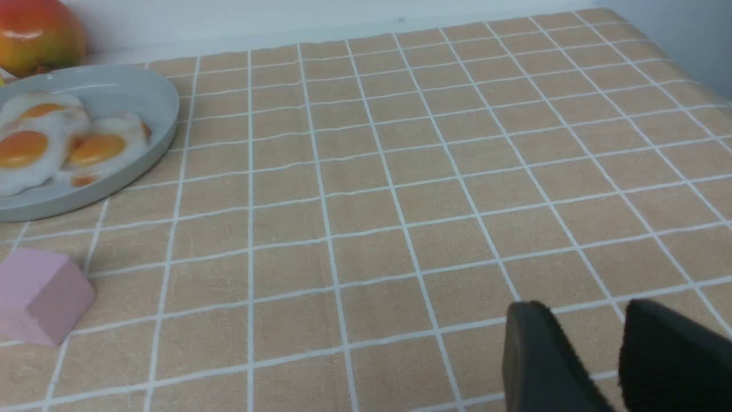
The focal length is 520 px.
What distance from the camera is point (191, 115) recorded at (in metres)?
0.430

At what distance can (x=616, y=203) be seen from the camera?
0.331 meters

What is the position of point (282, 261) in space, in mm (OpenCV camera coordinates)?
(-56, 28, 307)

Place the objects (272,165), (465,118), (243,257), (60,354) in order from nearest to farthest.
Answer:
(60,354), (243,257), (272,165), (465,118)

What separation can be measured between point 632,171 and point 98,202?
0.363 m

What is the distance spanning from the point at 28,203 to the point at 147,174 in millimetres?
74

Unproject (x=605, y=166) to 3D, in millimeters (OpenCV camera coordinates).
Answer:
(157, -34, 359)

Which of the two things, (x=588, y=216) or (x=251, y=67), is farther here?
(x=251, y=67)

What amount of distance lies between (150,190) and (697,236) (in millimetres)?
352

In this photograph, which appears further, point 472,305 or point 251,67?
point 251,67

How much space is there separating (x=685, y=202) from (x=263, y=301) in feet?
0.876

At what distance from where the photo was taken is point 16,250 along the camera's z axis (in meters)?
0.275

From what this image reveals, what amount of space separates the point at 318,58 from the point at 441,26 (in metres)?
0.136

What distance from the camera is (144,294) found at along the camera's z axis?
29.3cm

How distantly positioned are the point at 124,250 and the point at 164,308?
0.190 feet

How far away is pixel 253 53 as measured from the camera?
1.668 ft

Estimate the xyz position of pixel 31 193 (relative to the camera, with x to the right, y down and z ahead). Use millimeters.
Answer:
(-239, -15, 360)

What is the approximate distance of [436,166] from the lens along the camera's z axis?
36.7 centimetres

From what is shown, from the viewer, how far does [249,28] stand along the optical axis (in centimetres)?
53.6

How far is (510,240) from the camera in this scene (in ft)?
1.025

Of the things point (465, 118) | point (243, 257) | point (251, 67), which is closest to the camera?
point (243, 257)

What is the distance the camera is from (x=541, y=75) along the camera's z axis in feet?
1.484

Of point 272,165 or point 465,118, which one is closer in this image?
point 272,165
